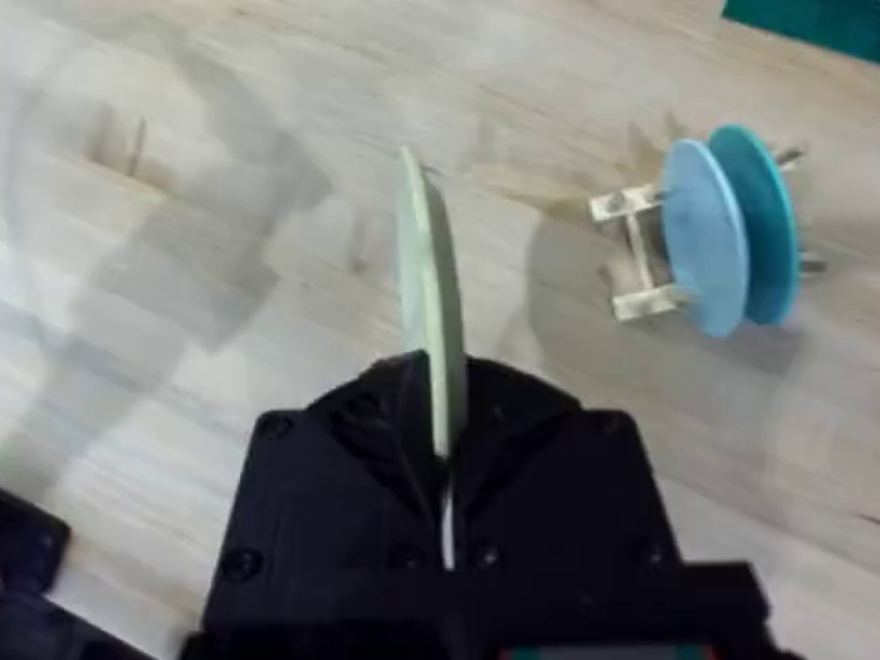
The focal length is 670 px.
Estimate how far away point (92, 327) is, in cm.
53.8
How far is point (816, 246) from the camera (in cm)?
43.0
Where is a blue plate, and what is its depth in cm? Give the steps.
Pixel: (701, 209)
Endpoints: (684, 139), (726, 334)
Size in pixels = sqrt((726 - 684)^2 + (334 - 139)^2) = 199 px
Physical size: about 10.9 cm
Depth = focal length * physical size / size in pixels = 670 * 10.9 / 199 = 36.7 cm
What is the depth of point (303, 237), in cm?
49.7
